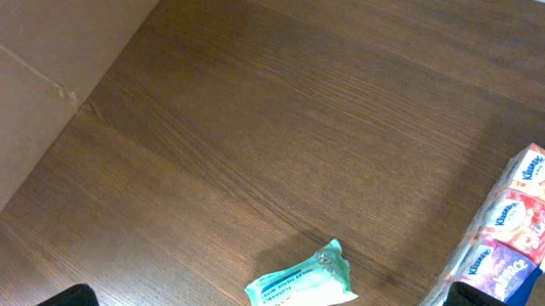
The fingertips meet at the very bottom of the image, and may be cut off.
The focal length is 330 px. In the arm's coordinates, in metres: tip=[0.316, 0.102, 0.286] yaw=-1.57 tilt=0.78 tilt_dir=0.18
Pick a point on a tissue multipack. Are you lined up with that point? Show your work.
Tissue multipack: at (514, 241)
Spot straight below the gripper: (325, 294)
Gap right in the image ≈ 0.174 m
Gap up in the image ≈ 0.047 m
Image right, in the arm's axes = (cos(yaw), sin(yaw)) = (cos(-1.57), sin(-1.57)) = (0.001, -1.000)
Image up, in the arm's axes = (-sin(yaw), cos(yaw)) = (1.000, 0.001)
Move = gap right × image right + gap up × image up = 0.174 × (0.001, -1.000) + 0.047 × (1.000, 0.001) = (0.047, -0.174) m
Goal = tip + move = (0.316, 0.102) + (0.047, -0.174) = (0.363, -0.072) m
Distance to move = √(0.047² + (-0.174)²) = 0.180 m
Lined up (within 0.02 m)? 0.180 ≥ 0.02, so no
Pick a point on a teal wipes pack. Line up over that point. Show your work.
Teal wipes pack: at (298, 290)
Spot straight below the gripper: (325, 294)
Gap right in the image ≈ -0.027 m
Gap up in the image ≈ 0.004 m
Image right, in the arm's axes = (cos(yaw), sin(yaw)) = (cos(-1.57), sin(-1.57)) = (0.001, -1.000)
Image up, in the arm's axes = (-sin(yaw), cos(yaw)) = (1.000, 0.001)
Move = gap right × image right + gap up × image up = -0.027 × (0.001, -1.000) + 0.004 × (1.000, 0.001) = (0.004, 0.027) m
Goal = tip + move = (0.316, 0.102) + (0.004, 0.027) = (0.320, 0.129) m
Distance to move = √(0.004² + 0.027²) = 0.027 m
Lined up to begin with (within 0.02 m)? 0.027 ≥ 0.02, so no
